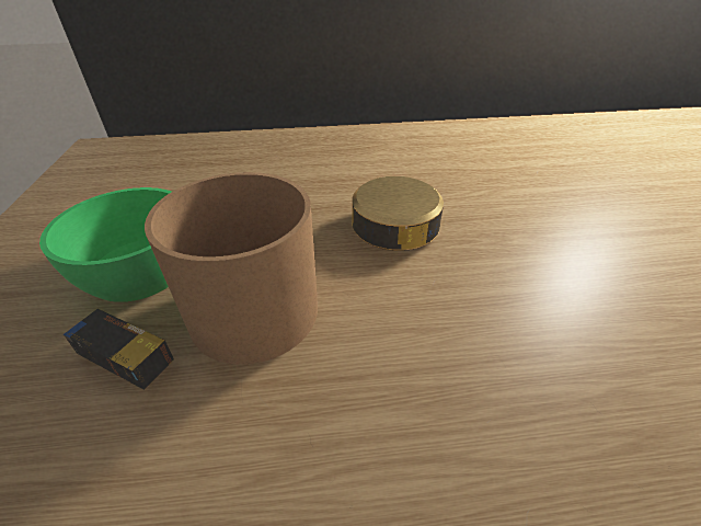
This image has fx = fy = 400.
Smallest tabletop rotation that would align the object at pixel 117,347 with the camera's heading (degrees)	63
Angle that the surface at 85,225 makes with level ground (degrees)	81
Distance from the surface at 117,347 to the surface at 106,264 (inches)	2.4
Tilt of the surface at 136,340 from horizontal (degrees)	0
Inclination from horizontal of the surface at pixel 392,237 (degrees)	90
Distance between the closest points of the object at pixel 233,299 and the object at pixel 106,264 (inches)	0.7
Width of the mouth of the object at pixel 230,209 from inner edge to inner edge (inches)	3.7
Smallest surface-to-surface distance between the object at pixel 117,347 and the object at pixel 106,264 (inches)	0.6
